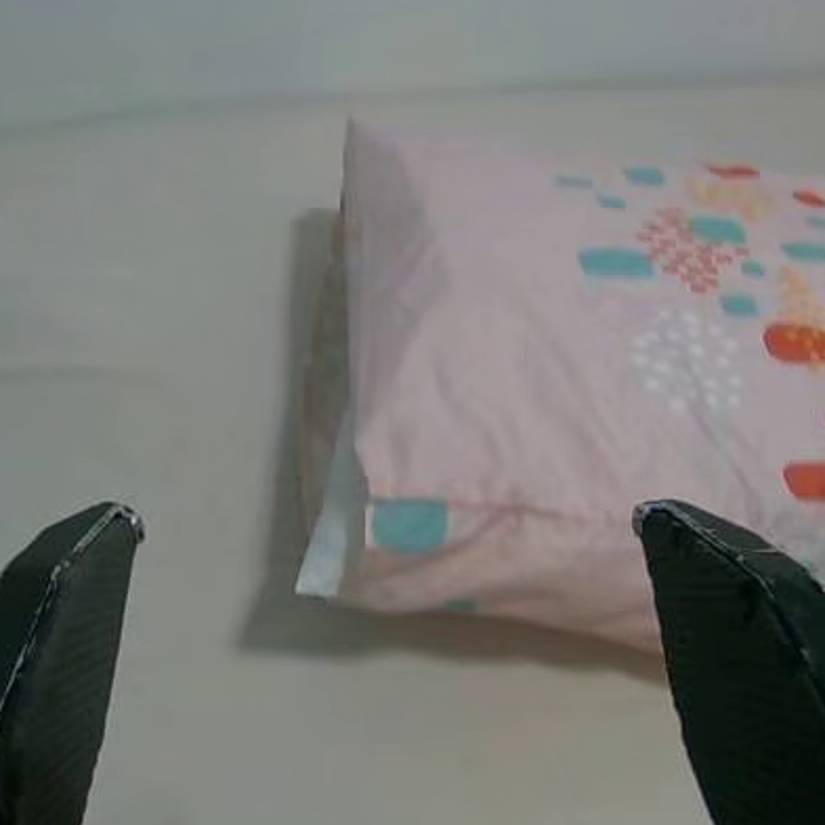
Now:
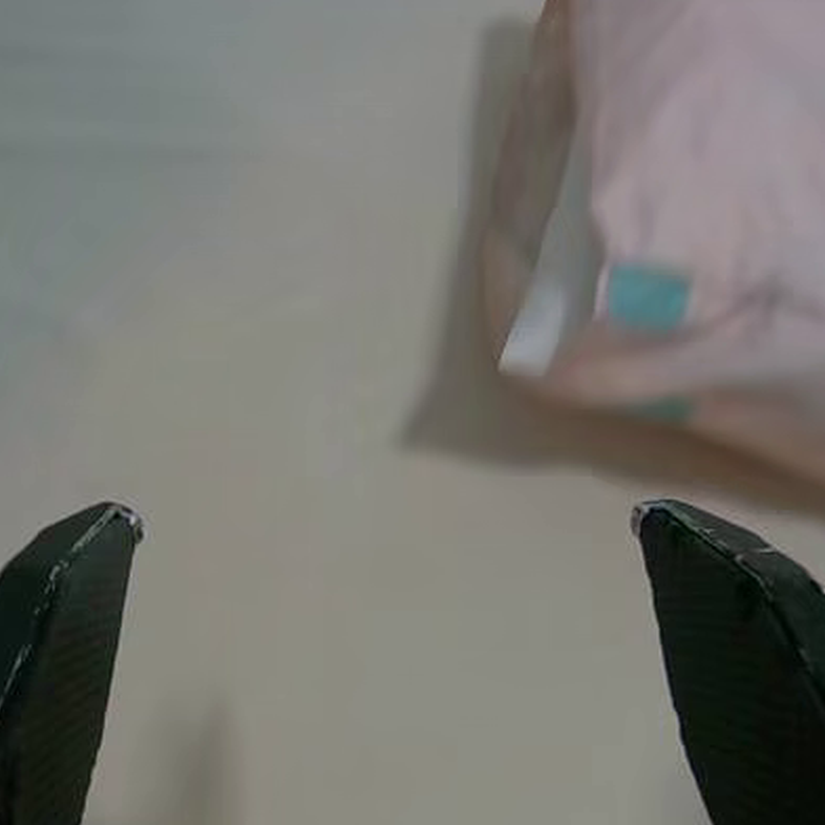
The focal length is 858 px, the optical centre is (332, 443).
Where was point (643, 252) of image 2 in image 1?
[401, 486]
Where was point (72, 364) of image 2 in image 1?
out of view
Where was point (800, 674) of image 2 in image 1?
on the gripper
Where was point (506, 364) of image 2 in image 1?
[303, 588]
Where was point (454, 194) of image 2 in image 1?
[278, 386]
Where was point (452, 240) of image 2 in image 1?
[277, 433]
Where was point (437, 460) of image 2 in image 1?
[273, 660]
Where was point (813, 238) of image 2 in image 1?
[545, 452]
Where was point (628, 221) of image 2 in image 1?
[387, 458]
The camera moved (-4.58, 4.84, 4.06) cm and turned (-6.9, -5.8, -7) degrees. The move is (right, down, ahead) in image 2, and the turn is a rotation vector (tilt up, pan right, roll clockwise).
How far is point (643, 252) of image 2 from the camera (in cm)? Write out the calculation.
In image 1: (401, 486)
Lens distortion: small
Corrected for the turn = (401, 486) rotated by (6.9, 5.8, 7) degrees = (490, 396)
Shift in x = 490 - 643 = -153 px
Pixels from centre = 490 - 332 = 158 px
Depth = (focal length * move right - pixels from centre * move ahead) / shift = (858 * (-4.58) - 158 * 4.06) / (-153) = (-3929.64 - 641.48) / (-153) = -4571.12 / (-153) = 29.9 cm
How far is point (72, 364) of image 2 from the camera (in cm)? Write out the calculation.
In image 1: out of view, so can't triangulate
Depth by eye ≈ 47.8 cm
